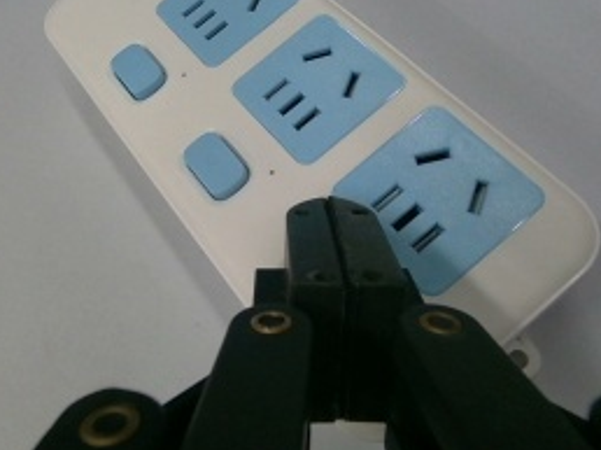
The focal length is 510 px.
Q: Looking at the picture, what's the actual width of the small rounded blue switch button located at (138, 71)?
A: about 1.2 centimeters
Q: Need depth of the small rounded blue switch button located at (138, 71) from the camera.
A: about 14.5 centimeters
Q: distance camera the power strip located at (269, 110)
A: about 13.1 centimeters
